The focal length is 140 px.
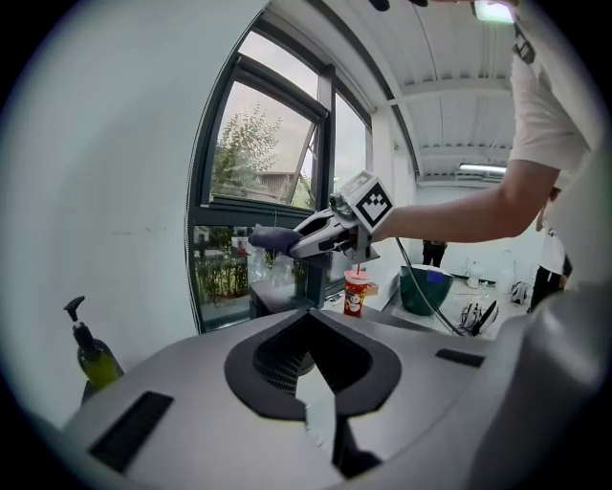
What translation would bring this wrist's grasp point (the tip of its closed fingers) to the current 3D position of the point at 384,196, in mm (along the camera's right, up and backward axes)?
(112, 123, -91)

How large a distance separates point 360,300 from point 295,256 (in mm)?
325

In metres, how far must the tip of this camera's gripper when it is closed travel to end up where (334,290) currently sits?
1.262

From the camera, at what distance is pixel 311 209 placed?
951mm

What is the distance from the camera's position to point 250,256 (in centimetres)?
80.6

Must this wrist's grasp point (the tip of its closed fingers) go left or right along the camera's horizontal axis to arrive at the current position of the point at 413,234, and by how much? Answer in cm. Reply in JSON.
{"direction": "right", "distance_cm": 20.0}

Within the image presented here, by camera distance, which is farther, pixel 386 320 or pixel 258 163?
pixel 258 163

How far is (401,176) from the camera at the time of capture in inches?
79.97

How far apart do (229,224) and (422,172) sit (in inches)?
175.84

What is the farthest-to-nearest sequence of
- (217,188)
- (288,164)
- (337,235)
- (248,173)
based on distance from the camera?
(288,164)
(248,173)
(217,188)
(337,235)

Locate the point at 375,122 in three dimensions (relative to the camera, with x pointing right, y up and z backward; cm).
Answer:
(82.0, 144.0, -133.7)

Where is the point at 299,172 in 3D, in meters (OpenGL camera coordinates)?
(-0.046, 0.453, -0.889)

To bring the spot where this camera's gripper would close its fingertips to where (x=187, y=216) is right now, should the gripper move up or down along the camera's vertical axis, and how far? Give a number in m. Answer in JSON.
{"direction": "up", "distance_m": 0.137}

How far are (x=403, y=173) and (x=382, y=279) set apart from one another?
71.98 inches

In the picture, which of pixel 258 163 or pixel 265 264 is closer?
pixel 258 163

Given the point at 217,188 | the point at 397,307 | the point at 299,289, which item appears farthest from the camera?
the point at 397,307

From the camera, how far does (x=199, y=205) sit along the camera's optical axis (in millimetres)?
462

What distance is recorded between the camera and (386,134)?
1.282 meters

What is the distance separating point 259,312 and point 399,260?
248.0cm

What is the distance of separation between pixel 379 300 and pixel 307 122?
175.3cm

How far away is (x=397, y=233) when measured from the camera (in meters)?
0.254

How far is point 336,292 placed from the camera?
49.59 inches

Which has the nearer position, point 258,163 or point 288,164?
point 258,163

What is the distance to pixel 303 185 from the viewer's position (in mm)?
923

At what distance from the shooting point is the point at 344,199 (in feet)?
0.785

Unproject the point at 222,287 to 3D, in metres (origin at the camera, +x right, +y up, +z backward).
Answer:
(-0.467, -0.252, -0.713)

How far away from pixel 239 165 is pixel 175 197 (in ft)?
1.576
